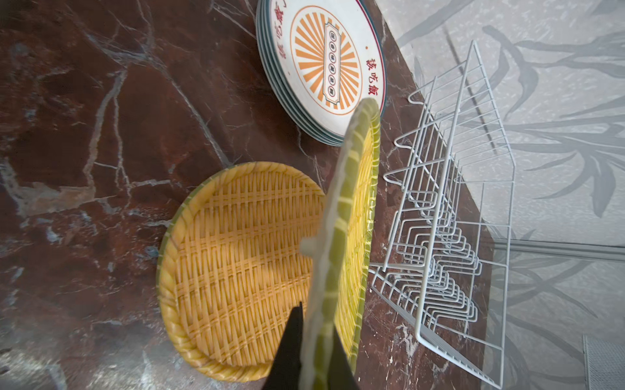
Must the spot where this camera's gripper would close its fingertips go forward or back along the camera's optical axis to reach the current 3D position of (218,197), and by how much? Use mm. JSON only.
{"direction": "forward", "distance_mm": 87}

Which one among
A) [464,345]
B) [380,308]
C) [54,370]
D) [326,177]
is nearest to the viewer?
[54,370]

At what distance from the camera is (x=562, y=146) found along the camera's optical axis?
503mm

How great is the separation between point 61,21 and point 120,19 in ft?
0.114

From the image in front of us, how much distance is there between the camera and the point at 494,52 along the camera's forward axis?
0.421 metres

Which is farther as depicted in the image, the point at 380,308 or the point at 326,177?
the point at 380,308

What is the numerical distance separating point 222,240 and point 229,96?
13.3cm

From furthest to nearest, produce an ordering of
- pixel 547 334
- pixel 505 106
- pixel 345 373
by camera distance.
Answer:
1. pixel 547 334
2. pixel 505 106
3. pixel 345 373

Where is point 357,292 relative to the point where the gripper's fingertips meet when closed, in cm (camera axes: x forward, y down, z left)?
(10.3, 3.3, -4.1)

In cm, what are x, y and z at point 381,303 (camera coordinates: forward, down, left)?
(36.0, 16.7, -11.4)

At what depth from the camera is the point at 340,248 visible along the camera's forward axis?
0.065m

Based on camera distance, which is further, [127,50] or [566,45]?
[566,45]

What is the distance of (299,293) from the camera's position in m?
0.241

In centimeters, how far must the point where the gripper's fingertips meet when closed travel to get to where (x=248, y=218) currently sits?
12.9

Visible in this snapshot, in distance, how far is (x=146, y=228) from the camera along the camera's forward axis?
0.176 metres

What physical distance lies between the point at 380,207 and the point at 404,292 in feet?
0.529

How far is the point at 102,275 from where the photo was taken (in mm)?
158

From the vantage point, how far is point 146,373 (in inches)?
6.70

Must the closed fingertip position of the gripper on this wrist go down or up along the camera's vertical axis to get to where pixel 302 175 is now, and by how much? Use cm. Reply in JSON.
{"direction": "up", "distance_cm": 6.9}

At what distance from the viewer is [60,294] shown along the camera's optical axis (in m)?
0.144

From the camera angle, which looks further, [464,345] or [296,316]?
[464,345]

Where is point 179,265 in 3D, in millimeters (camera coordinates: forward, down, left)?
(160, 49, 96)

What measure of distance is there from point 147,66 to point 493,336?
107.8 centimetres

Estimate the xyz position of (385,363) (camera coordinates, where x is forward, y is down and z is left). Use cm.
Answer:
(35.7, 25.9, -12.0)

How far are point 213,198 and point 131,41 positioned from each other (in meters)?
0.133

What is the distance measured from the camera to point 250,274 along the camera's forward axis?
0.684 ft
